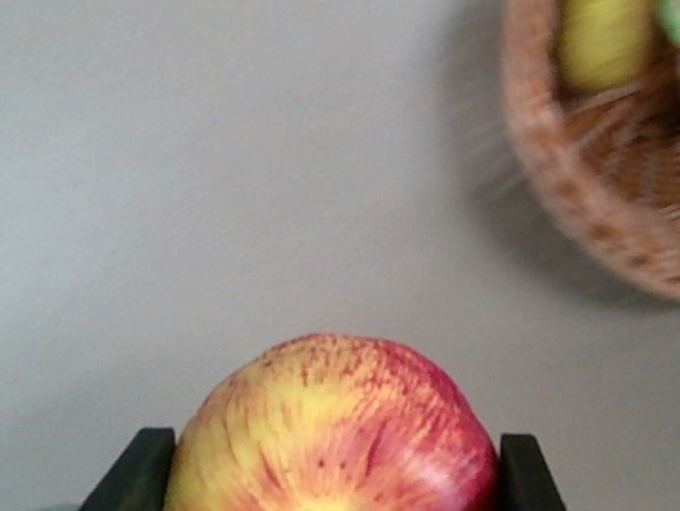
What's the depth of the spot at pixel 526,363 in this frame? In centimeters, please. 42.6 cm from the camera.
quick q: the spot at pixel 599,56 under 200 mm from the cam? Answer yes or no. no
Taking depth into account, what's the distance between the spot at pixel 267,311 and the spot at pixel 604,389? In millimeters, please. It's about 202 mm.
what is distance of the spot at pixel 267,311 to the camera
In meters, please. About 0.416 m.
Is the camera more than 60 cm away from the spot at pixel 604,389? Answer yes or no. no
